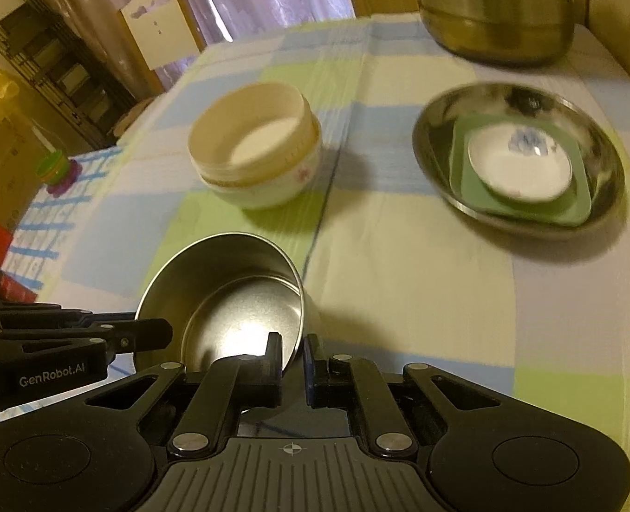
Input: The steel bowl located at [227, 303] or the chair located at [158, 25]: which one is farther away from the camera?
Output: In this photo, of the steel bowl located at [227, 303] and the chair located at [158, 25], the more distant one is the chair.
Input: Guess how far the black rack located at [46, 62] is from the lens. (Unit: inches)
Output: The camera is separated from the black rack located at [46, 62] by 55.0 inches.
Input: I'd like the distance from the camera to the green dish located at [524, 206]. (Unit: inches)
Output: The distance from the camera to the green dish located at [524, 206] comes out to 10.2 inches.
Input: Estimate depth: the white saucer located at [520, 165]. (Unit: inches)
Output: The white saucer located at [520, 165] lies at roughly 11.3 inches from the camera.
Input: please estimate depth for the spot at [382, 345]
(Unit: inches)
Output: The spot at [382, 345] sits 9.6 inches from the camera.
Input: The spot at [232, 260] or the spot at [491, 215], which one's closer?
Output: Of the spot at [491, 215] and the spot at [232, 260], the lower depth value goes to the spot at [232, 260].
